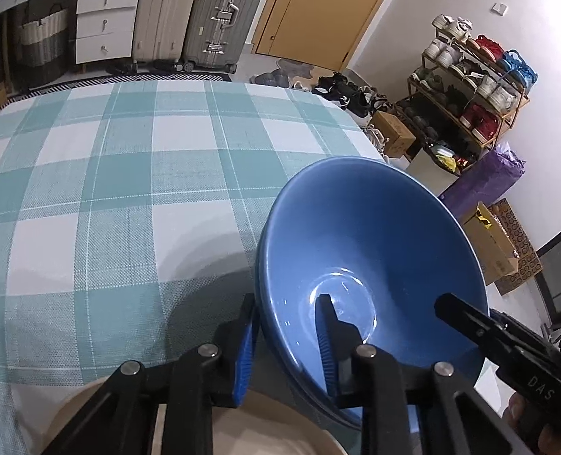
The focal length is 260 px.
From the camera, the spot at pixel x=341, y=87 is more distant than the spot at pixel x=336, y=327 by one hundred eighty-two centimetres.
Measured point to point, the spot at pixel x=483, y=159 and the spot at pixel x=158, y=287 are one hundred seventy-seven centimetres apart.
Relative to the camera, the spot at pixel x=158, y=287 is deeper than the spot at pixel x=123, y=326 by three centimetres.
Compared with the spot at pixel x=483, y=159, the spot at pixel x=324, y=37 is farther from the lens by ninety-eight centimetres.
